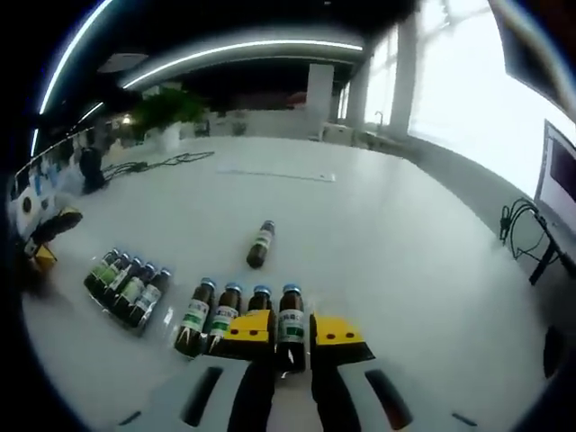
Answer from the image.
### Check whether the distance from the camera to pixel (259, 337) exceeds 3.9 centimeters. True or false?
True

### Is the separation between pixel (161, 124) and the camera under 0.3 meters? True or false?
False

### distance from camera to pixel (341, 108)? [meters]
It's about 4.089 meters away.

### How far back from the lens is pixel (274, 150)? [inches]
About 26.0 inches.

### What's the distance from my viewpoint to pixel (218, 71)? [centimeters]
Somewhere near 323.6 centimeters.

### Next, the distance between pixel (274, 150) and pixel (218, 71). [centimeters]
My estimate is 461.1 centimeters.

